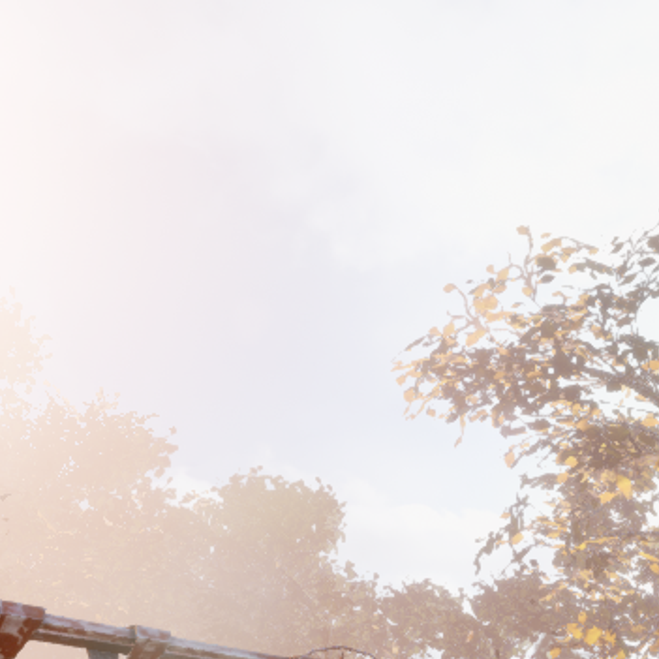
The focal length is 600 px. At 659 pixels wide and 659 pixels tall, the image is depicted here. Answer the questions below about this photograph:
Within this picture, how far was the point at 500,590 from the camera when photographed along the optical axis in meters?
54.8

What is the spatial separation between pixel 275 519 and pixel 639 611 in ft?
112

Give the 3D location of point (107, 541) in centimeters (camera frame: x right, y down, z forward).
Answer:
(-2371, 2324, 6500)

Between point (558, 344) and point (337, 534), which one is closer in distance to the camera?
point (558, 344)

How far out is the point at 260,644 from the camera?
5196 cm

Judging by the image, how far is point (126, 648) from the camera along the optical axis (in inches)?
61.5

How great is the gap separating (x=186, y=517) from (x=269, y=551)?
75.5ft

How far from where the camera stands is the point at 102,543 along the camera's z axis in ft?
214

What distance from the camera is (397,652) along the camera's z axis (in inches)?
2711

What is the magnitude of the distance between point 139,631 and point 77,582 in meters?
69.1

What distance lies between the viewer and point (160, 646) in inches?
54.8

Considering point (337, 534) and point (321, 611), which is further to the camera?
point (337, 534)

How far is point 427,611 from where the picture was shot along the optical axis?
2430 inches

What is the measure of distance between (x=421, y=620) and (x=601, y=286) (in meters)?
51.8

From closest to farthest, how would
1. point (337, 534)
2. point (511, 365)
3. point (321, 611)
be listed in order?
point (511, 365), point (321, 611), point (337, 534)

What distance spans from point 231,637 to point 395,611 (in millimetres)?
20309

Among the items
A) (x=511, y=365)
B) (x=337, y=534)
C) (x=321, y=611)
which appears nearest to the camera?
(x=511, y=365)

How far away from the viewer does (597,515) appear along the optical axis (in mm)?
53626

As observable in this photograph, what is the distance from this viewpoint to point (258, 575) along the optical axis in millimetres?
61552

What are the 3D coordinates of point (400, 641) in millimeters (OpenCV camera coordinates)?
(7850, 33720, 62020)

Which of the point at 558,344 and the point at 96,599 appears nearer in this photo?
the point at 558,344

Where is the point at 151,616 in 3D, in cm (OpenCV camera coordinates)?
(-2246, 3691, 7556)

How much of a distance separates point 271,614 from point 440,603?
20.8m
